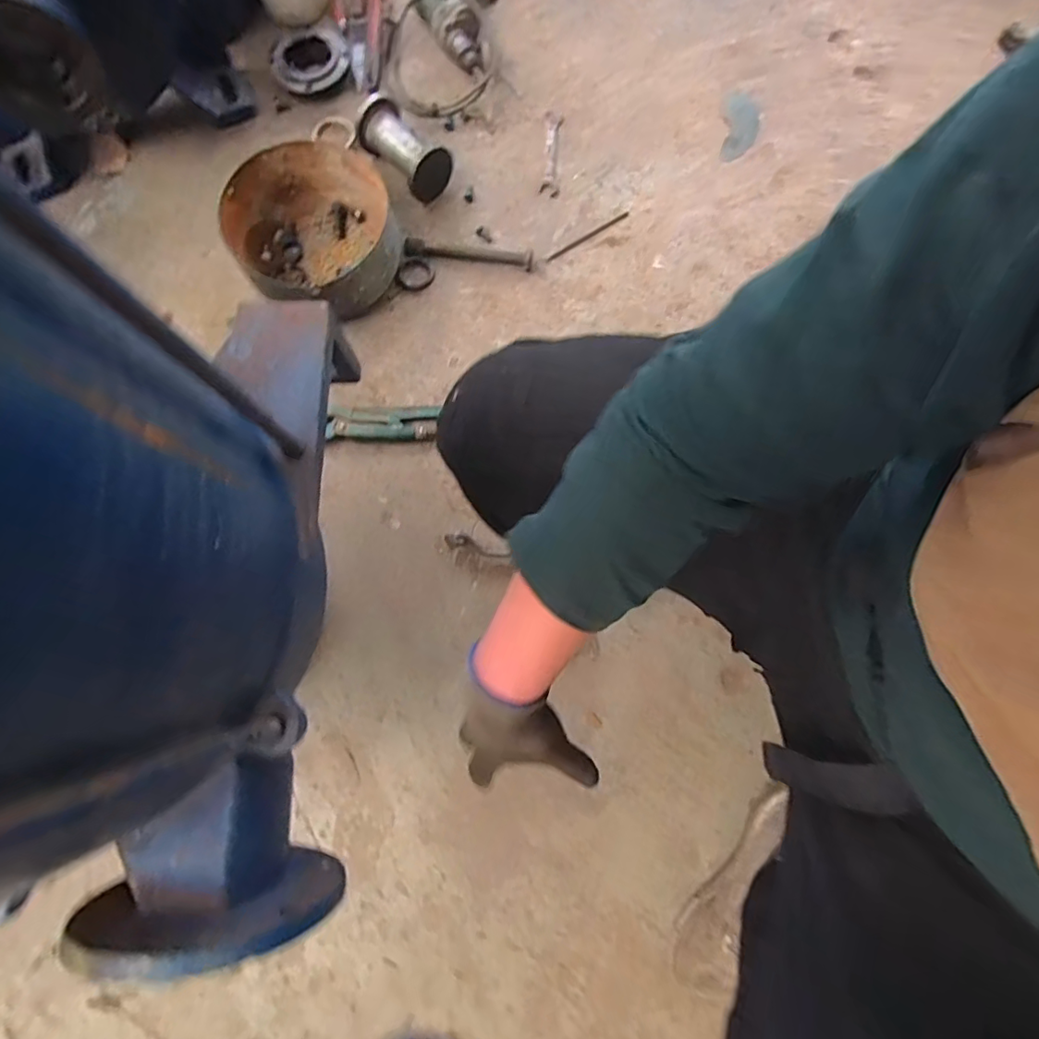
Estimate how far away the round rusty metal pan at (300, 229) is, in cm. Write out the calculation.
Edge pixels: (221, 235), (404, 236)
True size across the view: about 29.5 cm
Apparent size = sqrt((404 - 221)^2 + (236 - 235)^2) = 183 px
Focal length: about 540 px
Distance from the camera = focal length * true size / apparent size = 540 * 29.5 / 183 = 87.0 cm
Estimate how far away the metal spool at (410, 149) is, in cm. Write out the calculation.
Edge pixels: (360, 110), (446, 187)
True size across the view: about 19.5 cm
Apparent size = sqrt((446 - 360)^2 + (187 - 110)^2) = 115 px
Distance from the camera = focal length * true size / apparent size = 540 * 19.5 / 115 = 91.6 cm
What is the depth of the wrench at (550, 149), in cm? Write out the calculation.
Edge pixels: (558, 114), (548, 197)
True size across the view: about 14.8 cm
Apparent size = sqrt((558 - 548)^2 + (197 - 114)^2) = 84 px
Distance from the camera = focal length * true size / apparent size = 540 * 14.8 / 84 = 95.1 cm
